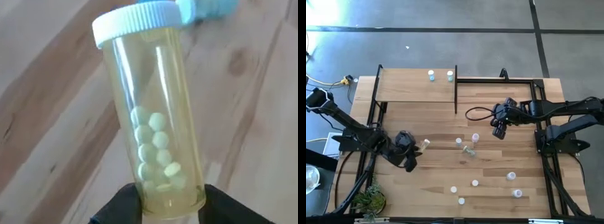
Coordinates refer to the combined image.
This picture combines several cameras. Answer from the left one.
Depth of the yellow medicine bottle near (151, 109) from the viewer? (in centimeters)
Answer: 9.0
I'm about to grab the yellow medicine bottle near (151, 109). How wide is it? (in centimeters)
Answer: 2.3
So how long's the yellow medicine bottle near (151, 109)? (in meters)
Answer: 0.065
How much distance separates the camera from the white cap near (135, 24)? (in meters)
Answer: 0.084
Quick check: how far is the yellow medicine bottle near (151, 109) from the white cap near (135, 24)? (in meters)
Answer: 0.025
